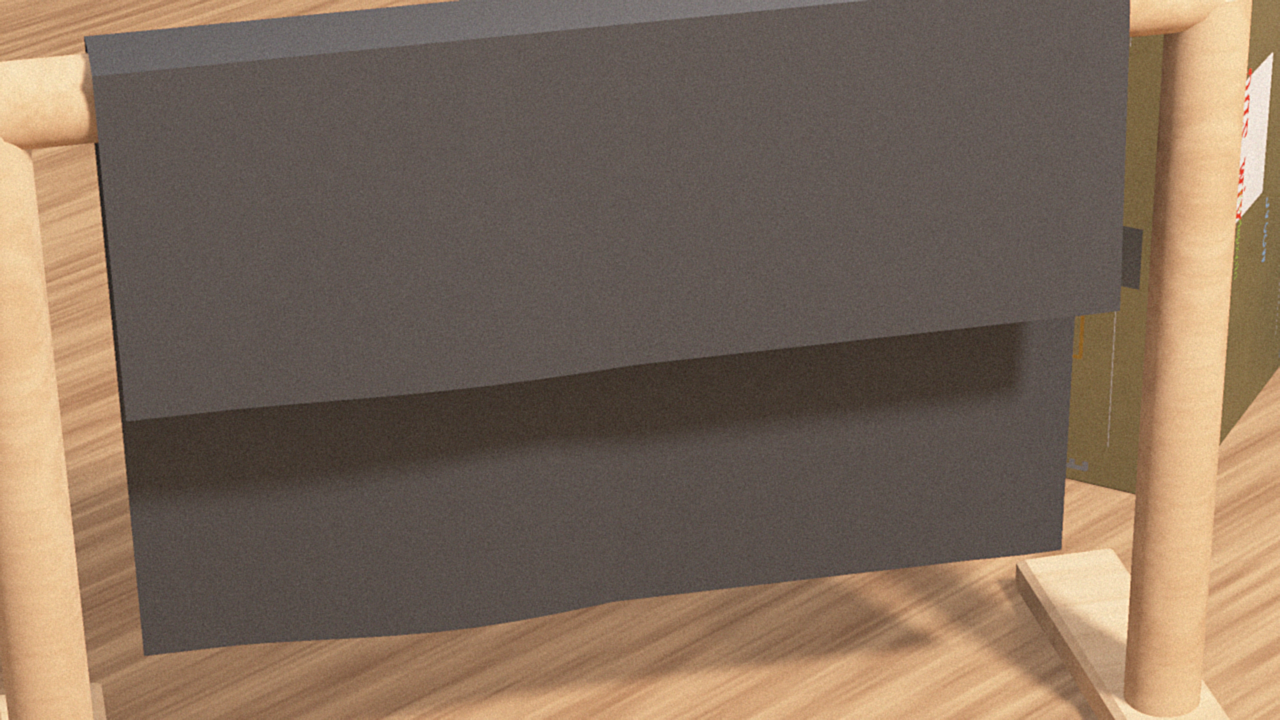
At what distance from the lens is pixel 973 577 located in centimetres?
98.9

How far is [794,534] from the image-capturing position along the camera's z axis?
88.0cm

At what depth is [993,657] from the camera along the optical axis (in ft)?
3.117

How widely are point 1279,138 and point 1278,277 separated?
5.5cm

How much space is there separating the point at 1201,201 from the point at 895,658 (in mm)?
186

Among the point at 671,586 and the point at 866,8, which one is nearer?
the point at 866,8

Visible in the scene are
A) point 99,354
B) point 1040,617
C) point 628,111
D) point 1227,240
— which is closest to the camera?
point 628,111

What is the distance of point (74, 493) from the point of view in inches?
41.03

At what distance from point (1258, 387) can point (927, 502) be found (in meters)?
0.239

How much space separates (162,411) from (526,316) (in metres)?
0.089

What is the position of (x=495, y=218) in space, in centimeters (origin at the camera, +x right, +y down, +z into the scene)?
(-3.4, -3.3, 78.3)

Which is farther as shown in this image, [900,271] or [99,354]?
[99,354]

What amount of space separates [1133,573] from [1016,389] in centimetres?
6.2

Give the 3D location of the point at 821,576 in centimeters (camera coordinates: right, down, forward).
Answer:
(4.8, 5.8, 88.8)

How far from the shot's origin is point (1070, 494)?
3.386 feet

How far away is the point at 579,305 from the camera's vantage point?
0.797m

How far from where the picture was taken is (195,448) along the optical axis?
2.725 feet

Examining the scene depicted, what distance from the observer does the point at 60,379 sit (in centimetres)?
111.1

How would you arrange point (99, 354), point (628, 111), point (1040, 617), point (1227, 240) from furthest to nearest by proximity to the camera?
point (99, 354)
point (1040, 617)
point (1227, 240)
point (628, 111)

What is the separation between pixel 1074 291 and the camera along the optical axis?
82.5 centimetres

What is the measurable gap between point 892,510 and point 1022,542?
39 mm

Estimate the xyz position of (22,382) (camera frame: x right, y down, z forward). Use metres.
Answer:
(-0.145, 0.005, 0.780)
